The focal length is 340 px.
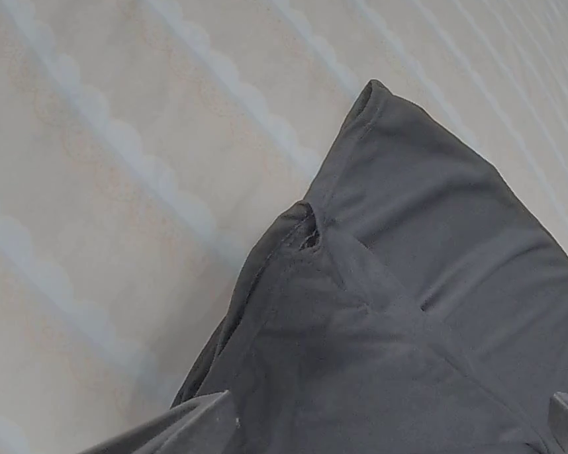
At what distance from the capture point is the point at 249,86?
222 mm

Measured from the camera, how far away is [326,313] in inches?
8.06

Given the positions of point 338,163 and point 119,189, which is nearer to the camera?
point 119,189

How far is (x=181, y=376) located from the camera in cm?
17.8

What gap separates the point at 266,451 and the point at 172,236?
5.00 inches

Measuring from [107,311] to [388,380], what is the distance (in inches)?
6.81

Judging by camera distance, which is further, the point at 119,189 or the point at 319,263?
the point at 319,263

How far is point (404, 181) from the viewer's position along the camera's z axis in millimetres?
245

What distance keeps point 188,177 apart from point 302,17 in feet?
0.507

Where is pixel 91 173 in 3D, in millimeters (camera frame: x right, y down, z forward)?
(-104, -28, 182)

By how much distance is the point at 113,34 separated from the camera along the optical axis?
19.6 cm

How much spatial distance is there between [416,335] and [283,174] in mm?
144

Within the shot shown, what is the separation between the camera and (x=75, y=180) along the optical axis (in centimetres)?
17.8

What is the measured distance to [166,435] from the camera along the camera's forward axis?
73 mm

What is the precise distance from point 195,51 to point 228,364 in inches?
7.35

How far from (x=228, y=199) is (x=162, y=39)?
0.111 m

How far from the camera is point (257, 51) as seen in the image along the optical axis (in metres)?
0.228

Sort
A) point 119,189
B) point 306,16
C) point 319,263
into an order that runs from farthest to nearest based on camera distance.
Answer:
point 306,16, point 319,263, point 119,189

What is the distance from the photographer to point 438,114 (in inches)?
11.07

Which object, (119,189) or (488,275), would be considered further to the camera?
(488,275)

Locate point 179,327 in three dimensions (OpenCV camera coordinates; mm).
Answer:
(-57, 52, 183)

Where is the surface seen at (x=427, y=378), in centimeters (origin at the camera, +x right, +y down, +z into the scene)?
(9.9, 11.2, 22.1)

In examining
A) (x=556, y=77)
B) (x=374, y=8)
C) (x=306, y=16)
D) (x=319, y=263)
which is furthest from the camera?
(x=556, y=77)
